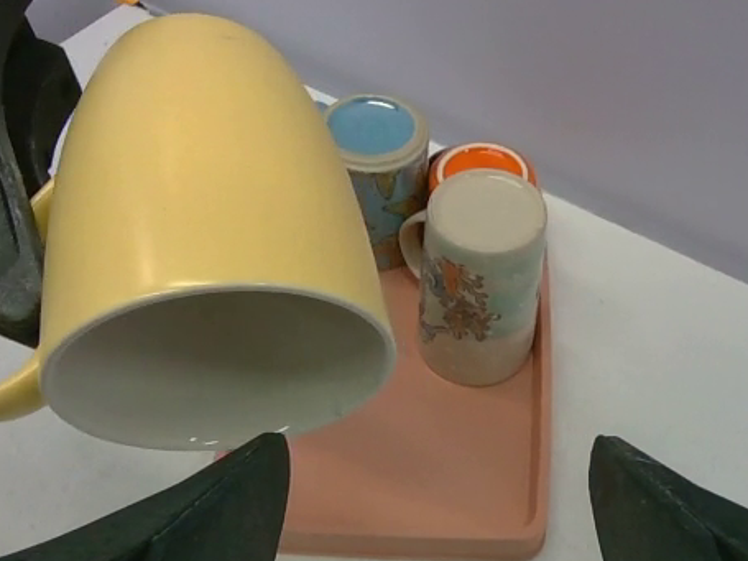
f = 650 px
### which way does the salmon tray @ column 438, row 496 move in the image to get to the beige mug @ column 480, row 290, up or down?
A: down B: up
B

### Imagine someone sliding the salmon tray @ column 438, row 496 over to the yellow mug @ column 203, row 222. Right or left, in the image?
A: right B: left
B

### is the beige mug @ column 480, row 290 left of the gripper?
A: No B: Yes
A

